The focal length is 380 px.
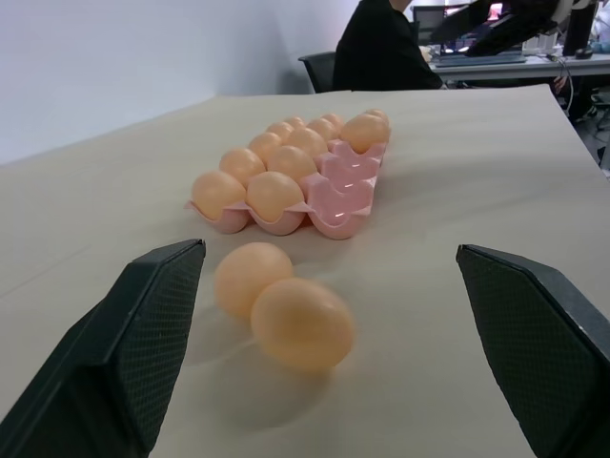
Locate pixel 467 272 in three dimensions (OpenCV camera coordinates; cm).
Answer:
(4.4, 1.1, 10.0)

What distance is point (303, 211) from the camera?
0.811ft

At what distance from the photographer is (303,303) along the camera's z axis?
0.485ft

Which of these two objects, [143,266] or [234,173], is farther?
[234,173]

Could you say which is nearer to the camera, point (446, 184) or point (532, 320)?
point (532, 320)

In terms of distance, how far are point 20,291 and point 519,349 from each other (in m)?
0.297

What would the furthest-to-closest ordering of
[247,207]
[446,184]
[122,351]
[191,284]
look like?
[446,184] > [247,207] > [191,284] > [122,351]

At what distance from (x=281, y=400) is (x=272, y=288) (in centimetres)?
4.6

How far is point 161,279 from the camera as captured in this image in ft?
0.241

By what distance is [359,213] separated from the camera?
0.233m

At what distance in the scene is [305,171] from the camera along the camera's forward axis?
0.945ft

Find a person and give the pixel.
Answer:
(386, 48)

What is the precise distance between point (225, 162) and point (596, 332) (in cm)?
27.6

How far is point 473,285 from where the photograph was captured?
0.315ft

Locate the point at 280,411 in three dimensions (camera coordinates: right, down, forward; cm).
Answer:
(-0.9, 7.2, 14.8)

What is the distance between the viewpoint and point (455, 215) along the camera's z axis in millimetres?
282

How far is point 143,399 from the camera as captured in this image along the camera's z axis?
0.066 meters
